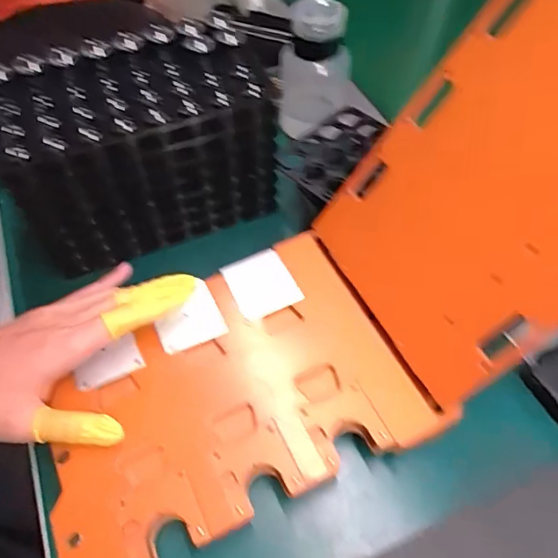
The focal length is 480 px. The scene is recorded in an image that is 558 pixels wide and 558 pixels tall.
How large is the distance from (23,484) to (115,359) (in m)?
0.268

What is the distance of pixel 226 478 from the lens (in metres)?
0.280

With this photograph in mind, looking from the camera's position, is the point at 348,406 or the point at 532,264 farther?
the point at 348,406

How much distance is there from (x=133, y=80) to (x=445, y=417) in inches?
12.32

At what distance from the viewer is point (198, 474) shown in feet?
0.917

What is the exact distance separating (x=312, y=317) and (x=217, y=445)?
10.9 centimetres

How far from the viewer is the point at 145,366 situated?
0.319 metres

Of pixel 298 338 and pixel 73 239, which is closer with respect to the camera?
pixel 298 338

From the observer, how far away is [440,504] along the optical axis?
30.4cm

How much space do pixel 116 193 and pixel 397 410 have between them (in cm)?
24.9

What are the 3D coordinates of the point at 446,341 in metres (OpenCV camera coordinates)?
(0.100, 0.038, 0.288)

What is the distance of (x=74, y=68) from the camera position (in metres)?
0.341

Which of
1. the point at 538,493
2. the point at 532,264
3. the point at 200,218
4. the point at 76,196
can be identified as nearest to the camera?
the point at 532,264

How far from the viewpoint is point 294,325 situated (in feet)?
1.107

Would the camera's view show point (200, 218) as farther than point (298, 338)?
Yes

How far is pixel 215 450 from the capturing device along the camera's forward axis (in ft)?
0.946

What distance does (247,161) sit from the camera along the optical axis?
37.7cm

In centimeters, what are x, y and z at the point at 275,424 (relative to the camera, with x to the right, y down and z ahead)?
(-0.2, 9.2, 29.7)

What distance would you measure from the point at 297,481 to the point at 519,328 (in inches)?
5.92

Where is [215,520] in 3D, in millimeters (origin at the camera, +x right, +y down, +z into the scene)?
(-36, 137, 264)

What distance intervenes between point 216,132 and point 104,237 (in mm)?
127

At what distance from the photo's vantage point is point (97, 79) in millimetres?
343

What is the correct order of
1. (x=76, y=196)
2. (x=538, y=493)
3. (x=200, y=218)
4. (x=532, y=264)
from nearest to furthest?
(x=532, y=264) → (x=538, y=493) → (x=76, y=196) → (x=200, y=218)
